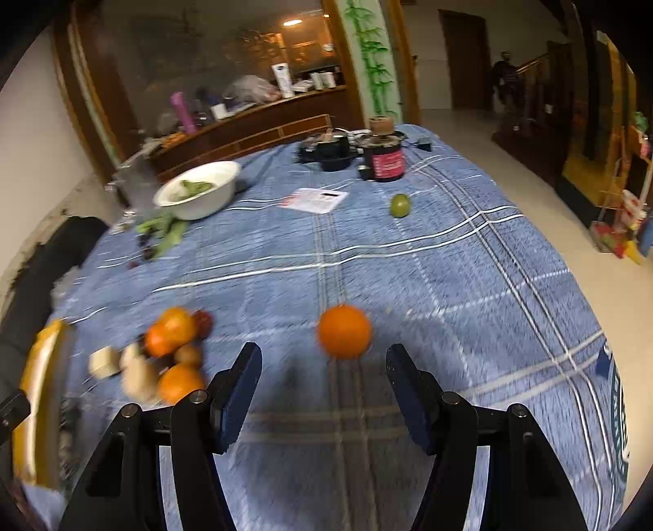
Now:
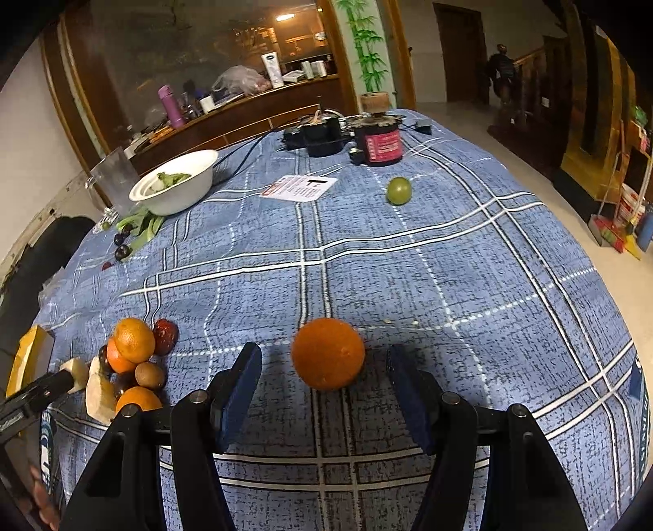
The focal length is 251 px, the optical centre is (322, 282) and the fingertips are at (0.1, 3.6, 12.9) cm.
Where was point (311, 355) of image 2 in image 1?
[332, 331]
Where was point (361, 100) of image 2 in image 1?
[369, 120]
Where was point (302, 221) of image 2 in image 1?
[319, 230]
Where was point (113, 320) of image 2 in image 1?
[147, 312]
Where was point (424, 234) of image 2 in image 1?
[419, 242]
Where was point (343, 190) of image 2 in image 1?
[353, 203]
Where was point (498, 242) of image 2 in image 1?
[480, 249]
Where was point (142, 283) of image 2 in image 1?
[175, 280]
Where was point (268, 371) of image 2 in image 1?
[294, 350]
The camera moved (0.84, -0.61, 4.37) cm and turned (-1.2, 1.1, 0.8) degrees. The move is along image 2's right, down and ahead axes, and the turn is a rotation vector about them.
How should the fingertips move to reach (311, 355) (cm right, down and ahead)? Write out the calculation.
Same point in image 1: (332, 331)
Lens distortion: small
Without the rotation = (332, 331) rotated by (1.2, -1.1, -0.8) degrees = (328, 325)
Disparity in y = 325 - 355 = -30 px
Pixels from centre = 325 - 282 = 43 px
Depth = (focal length * move down - pixels from centre * move ahead) / disparity = (251 * (-0.61) - 43 * 4.37) / (-30) = (-153.11 - 187.91) / (-30) = -341.02 / (-30) = 11.4 cm
Right of the camera = (x - centre x) * depth / focal length = (311 - 322) * 11.4 / 251 = -0.5 cm
Down from the camera = (y - centre y) * depth / focal length = (355 - 282) * 11.4 / 251 = 3.3 cm
Offset = (right, down, depth) - fingertips = (-0.5, 3.3, 11.4) - (0.1, 3.6, 12.9) = (-0.6, -0.3, -1.5) cm
Would closing now pinch that exact spot? yes
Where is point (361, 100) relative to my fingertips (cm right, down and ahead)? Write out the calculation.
Same point in image 1: (369, 120)
Lens distortion: too large to triangulate
Estimated depth: about 22.3 cm
Right of the camera: about 4.3 cm
Down from the camera: about -20.1 cm
Offset = (right, down, depth) - fingertips = (4.3, -20.1, 22.3) - (0.1, 3.6, 12.9) = (4.2, -23.7, 9.4) cm
Would closing now pinch that exact spot? no
